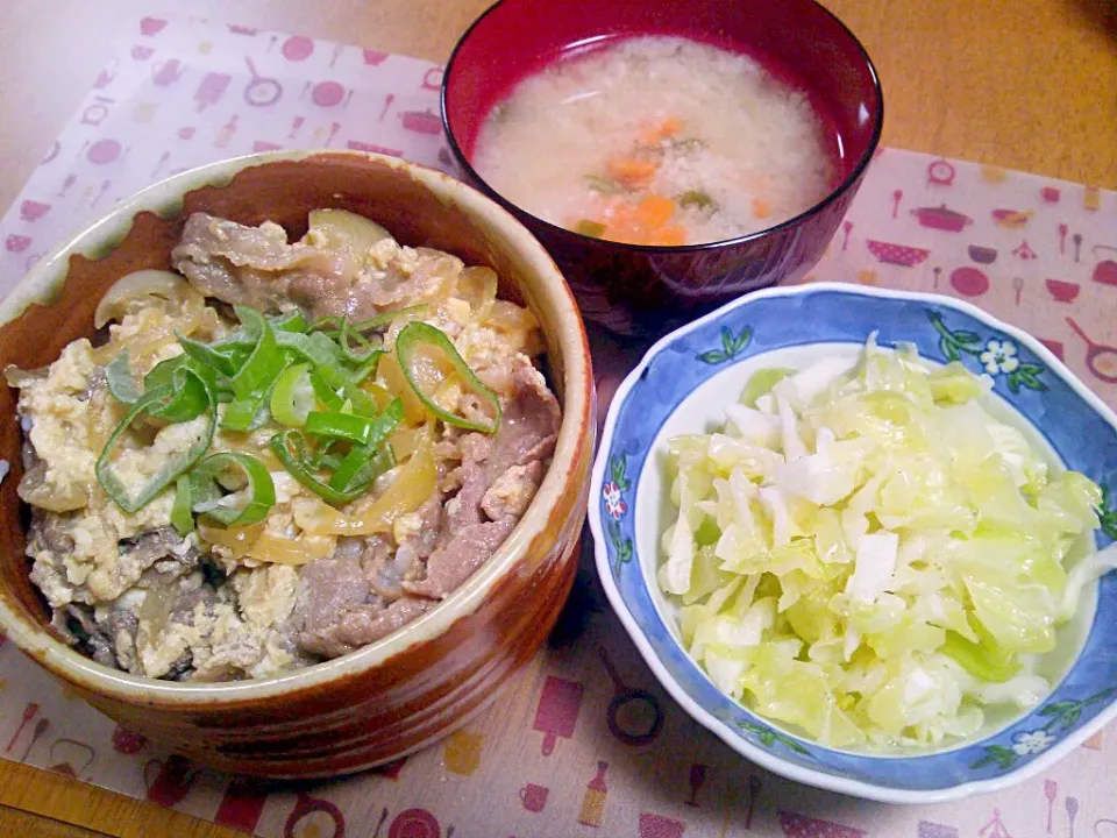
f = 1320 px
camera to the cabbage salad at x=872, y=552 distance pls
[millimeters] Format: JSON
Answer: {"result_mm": 297}
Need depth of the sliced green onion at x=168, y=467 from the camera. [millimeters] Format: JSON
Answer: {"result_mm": 268}
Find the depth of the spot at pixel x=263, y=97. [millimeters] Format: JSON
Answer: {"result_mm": 423}
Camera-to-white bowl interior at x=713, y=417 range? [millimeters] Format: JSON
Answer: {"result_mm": 338}
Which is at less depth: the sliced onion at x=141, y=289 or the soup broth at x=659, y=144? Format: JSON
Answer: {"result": "sliced onion"}
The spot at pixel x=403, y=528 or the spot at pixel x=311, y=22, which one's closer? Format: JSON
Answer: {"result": "spot at pixel x=403, y=528"}
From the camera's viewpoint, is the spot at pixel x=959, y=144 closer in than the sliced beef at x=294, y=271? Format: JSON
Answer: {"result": false}
